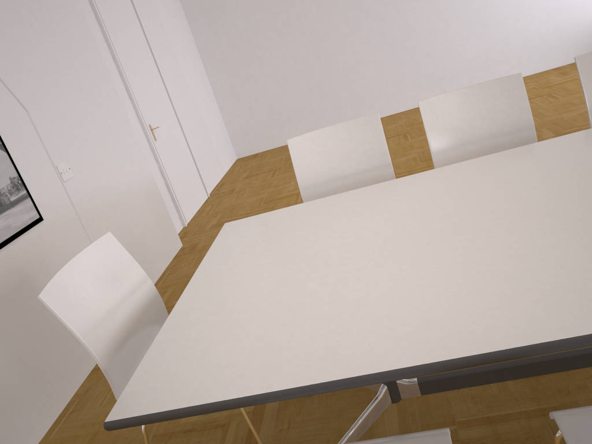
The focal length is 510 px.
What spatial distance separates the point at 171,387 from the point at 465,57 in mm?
6192

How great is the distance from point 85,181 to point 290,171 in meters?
2.71

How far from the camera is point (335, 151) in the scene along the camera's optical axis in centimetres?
255

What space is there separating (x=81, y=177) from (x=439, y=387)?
2570 mm

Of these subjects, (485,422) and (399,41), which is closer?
(485,422)

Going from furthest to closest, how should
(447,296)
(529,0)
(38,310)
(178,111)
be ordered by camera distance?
(529,0) → (178,111) → (38,310) → (447,296)

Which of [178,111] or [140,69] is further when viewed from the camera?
[178,111]

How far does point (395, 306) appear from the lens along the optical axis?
1273 millimetres

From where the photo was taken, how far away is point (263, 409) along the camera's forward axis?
2187mm

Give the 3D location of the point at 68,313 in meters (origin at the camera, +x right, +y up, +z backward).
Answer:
(-0.71, -0.32, -1.59)

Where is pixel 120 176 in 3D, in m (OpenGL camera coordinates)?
(-1.29, 0.26, -3.78)

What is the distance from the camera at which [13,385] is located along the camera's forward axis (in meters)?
2.40

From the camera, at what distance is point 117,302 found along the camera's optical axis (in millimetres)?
1826

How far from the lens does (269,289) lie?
157cm

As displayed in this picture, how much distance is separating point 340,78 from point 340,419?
211 inches

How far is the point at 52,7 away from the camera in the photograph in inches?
137

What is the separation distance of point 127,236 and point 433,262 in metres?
2.76

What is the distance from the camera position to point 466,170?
6.53 feet

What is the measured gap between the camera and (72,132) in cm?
334

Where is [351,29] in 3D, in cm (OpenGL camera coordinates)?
(70, 229, -646)

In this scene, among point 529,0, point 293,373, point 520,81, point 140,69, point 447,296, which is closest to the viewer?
point 293,373

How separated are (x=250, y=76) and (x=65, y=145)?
3.93m
